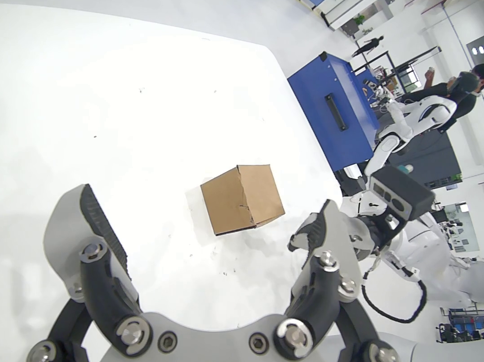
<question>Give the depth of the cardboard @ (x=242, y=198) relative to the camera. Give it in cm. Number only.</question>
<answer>28.5</answer>
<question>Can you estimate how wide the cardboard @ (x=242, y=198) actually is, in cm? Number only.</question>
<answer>11.0</answer>
